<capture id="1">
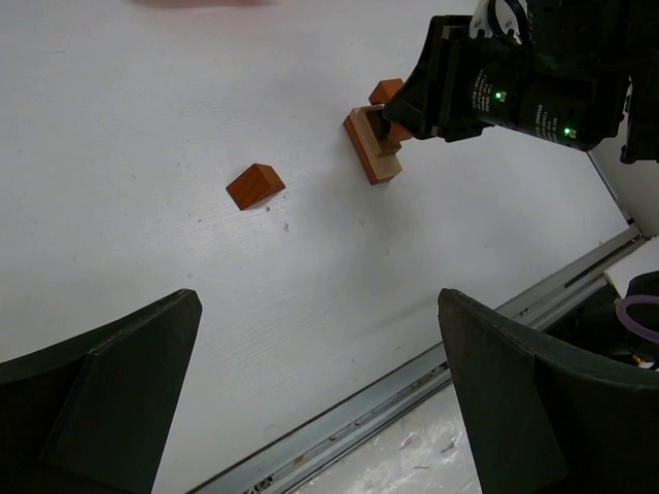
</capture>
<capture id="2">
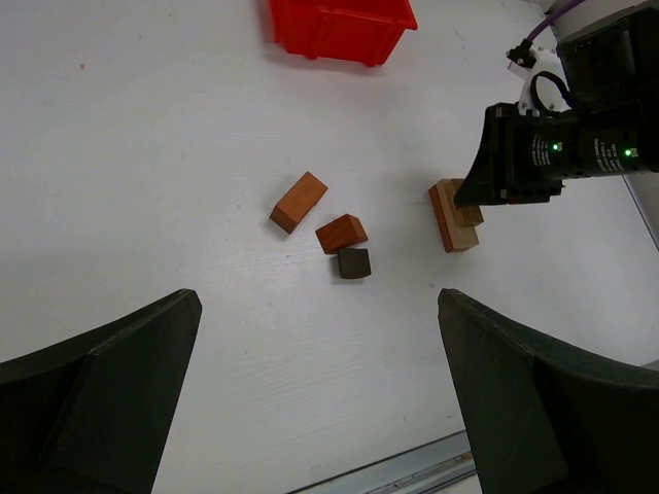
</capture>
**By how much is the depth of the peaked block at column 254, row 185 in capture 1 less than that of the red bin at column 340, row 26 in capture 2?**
8.8 centimeters

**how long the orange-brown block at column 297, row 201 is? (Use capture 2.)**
6.4 centimeters

